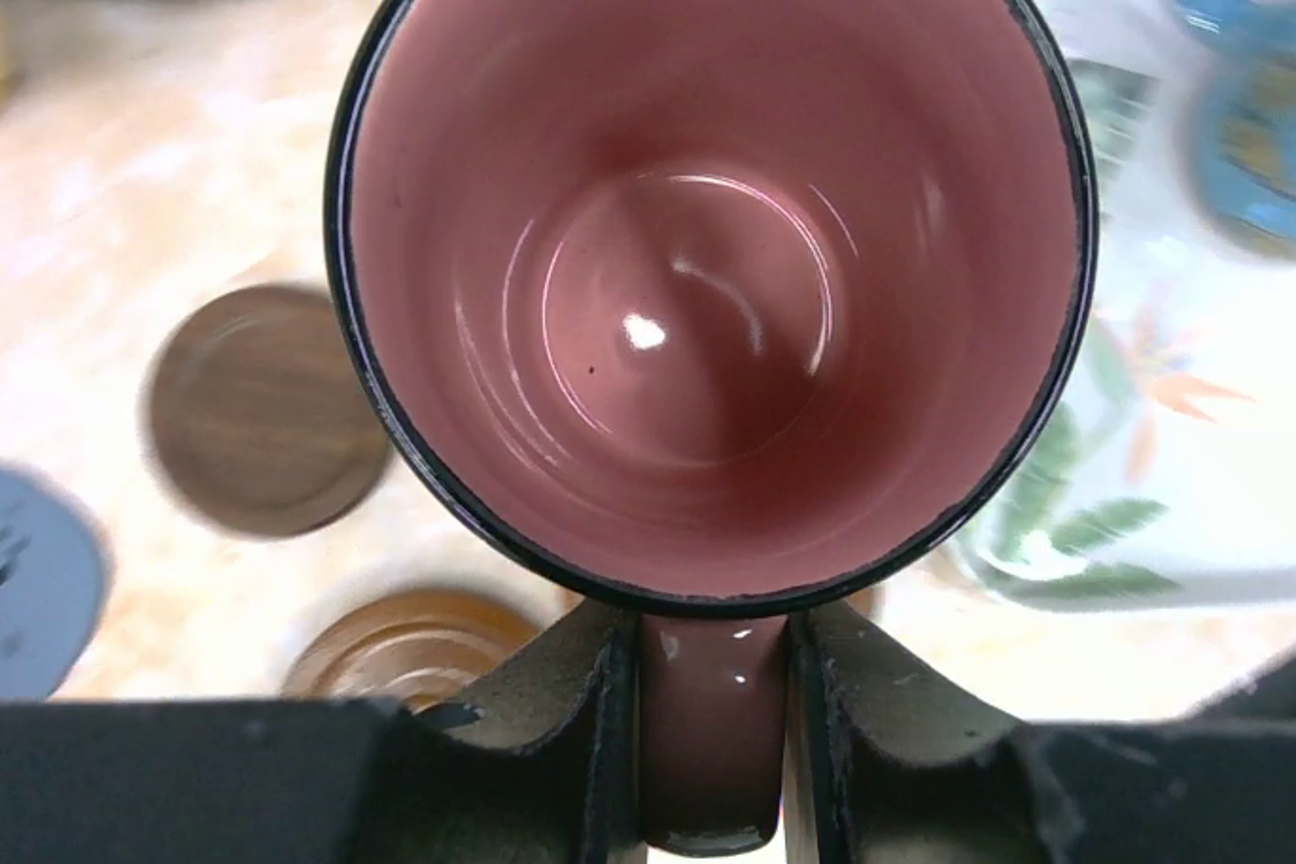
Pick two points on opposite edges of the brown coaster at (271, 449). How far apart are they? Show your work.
Physical size ≈ 8.9 cm
Opposite edges: (211, 303), (307, 529)
Apparent size = √((307 - 211)² + (529 - 303)²) = 246 px
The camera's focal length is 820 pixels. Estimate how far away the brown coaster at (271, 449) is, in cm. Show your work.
Depth = focal length × physical size / apparent size = 820 × 8.9 / 246 = 29.7 cm
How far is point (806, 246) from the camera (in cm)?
13.9
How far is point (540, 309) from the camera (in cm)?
13.2
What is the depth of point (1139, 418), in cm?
29.1
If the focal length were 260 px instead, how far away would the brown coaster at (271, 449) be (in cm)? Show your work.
Depth = focal length × physical size / apparent size = 260 × 8.9 / 246 = 9.4 cm
